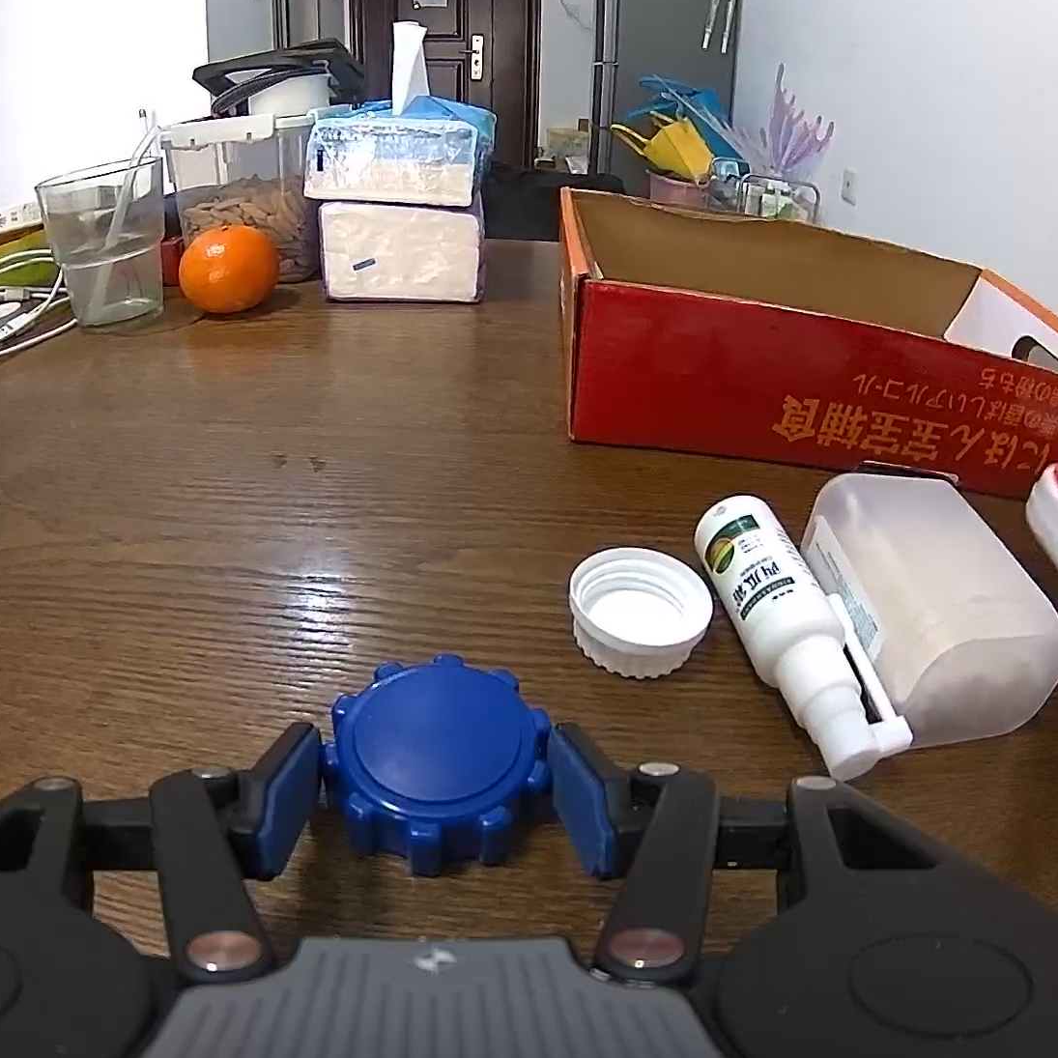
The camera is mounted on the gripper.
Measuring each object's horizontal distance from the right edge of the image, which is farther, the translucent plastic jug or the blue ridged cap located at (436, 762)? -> The blue ridged cap.
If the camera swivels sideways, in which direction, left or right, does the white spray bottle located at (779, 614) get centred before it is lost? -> Right.
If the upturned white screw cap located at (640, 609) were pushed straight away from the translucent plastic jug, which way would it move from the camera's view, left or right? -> Left.
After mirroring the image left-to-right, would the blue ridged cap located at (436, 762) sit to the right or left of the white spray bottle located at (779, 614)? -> Right.
